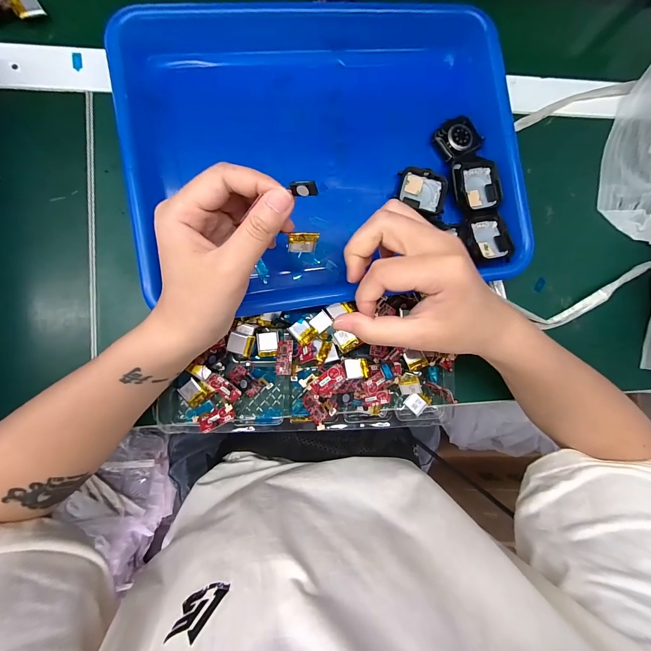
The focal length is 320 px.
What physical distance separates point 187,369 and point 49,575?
0.155 metres

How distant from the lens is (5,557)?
193 mm

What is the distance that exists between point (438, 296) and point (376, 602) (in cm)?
19.8

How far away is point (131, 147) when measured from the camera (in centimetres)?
23.9

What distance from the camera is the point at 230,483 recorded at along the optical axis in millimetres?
369

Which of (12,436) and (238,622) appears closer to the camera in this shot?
(238,622)

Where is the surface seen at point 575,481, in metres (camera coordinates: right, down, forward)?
(0.202, 0.127, 0.255)

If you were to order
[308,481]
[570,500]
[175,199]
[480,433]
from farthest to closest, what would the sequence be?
[480,433]
[308,481]
[570,500]
[175,199]

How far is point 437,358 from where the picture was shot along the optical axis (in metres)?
0.289

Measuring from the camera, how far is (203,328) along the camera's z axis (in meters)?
0.191

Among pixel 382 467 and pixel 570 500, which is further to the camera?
pixel 382 467

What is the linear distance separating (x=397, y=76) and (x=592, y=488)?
39.8 cm

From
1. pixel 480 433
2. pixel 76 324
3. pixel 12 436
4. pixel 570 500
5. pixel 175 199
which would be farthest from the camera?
pixel 480 433

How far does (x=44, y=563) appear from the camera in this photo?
21.0 cm

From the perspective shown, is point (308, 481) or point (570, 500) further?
point (308, 481)

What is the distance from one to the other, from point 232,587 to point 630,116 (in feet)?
1.822

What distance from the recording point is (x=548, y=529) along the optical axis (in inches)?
9.23

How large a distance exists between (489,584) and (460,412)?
52.6 cm

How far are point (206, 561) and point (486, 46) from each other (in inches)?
19.11

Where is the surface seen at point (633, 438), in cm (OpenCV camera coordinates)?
(24.8, 9.1, 25.4)

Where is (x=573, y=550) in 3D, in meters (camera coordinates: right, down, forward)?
(0.167, 0.152, 0.213)

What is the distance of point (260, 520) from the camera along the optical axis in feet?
0.838

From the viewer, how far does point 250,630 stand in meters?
0.183
